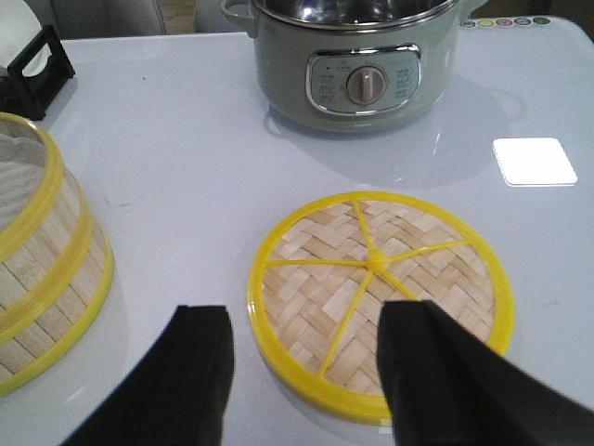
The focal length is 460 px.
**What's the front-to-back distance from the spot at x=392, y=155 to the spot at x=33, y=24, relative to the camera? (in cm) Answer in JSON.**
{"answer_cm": 10.3}

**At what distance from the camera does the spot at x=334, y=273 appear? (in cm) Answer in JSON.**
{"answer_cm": 37.7}

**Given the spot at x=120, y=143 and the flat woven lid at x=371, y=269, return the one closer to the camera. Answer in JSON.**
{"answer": "flat woven lid at x=371, y=269"}

